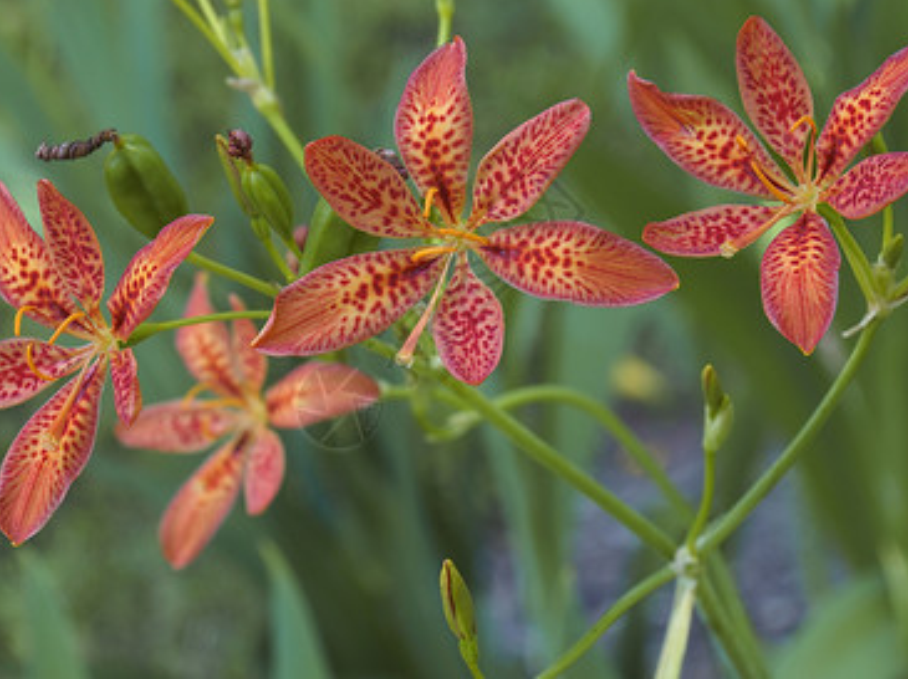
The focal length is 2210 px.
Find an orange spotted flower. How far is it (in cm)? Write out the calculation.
Pixel: (454, 232)
Edges: (279, 297), (657, 257)
Size in pixels = √((657 − 279)² + (297 − 257)²) = 380 px
True size ≈ 4.9 cm
Distance = focal length × true size ÷ size in pixels = 2210 × 4.9 ÷ 380 = 28.5 cm
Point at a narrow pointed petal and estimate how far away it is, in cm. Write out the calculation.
Pixel: (578, 264)
Edges: (481, 247), (675, 282)
Size in pixels = √((675 − 481)² + (282 − 247)²) = 197 px
True size ≈ 2.5 cm
Distance = focal length × true size ÷ size in pixels = 2210 × 2.5 ÷ 197 = 28.0 cm
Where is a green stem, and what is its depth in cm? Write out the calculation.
Pixel: (560, 466)
Edges: (444, 376), (675, 550)
Size in pixels = √((675 − 444)² + (550 − 376)²) = 289 px
True size ≈ 4.0 cm
Distance = focal length × true size ÷ size in pixels = 2210 × 4.0 ÷ 289 = 30.6 cm
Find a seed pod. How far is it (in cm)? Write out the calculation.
Pixel: (143, 185)
Edges: (120, 135), (165, 225)
Size in pixels = √((165 − 120)² + (225 − 135)²) = 101 px
True size ≈ 1.3 cm
Distance = focal length × true size ÷ size in pixels = 2210 × 1.3 ÷ 101 = 28.4 cm
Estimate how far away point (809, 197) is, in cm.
29.3
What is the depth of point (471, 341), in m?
0.28
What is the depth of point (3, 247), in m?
0.30
